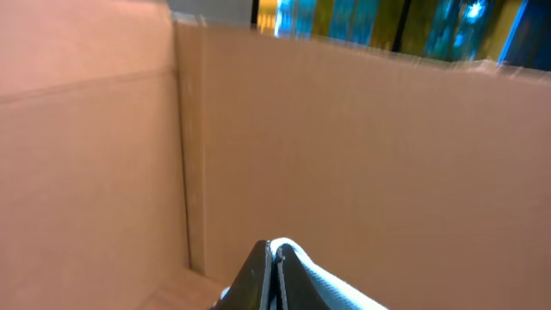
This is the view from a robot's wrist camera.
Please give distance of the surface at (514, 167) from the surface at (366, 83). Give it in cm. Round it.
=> 28 cm
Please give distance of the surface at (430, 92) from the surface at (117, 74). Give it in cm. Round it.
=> 58 cm
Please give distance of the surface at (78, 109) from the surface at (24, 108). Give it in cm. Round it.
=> 8 cm
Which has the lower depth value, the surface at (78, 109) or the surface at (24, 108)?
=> the surface at (24, 108)
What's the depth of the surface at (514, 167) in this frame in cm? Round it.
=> 47 cm
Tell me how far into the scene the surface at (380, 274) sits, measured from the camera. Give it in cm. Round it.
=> 65 cm
